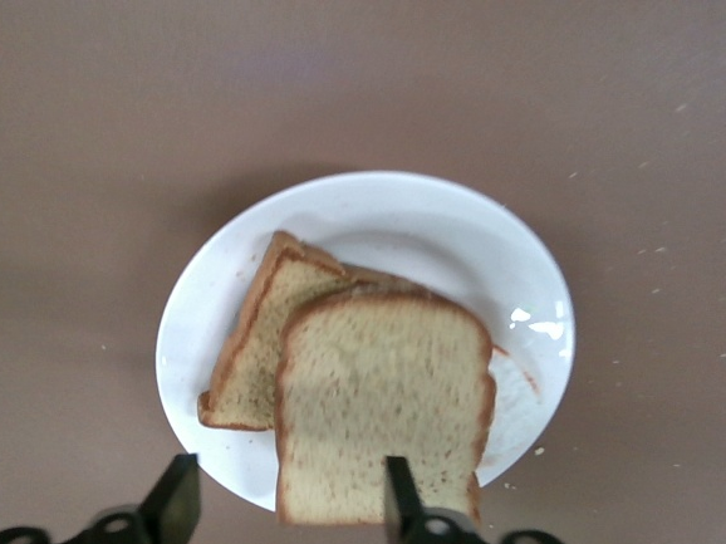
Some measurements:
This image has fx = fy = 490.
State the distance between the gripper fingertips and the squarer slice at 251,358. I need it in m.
Roughly 0.094 meters.

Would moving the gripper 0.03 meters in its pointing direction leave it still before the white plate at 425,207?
Yes

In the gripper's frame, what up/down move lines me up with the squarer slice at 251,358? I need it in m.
You'd move 0.022 meters up.

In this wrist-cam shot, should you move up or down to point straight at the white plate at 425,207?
The gripper should go up.

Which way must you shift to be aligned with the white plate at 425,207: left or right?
Right, judging by the image.

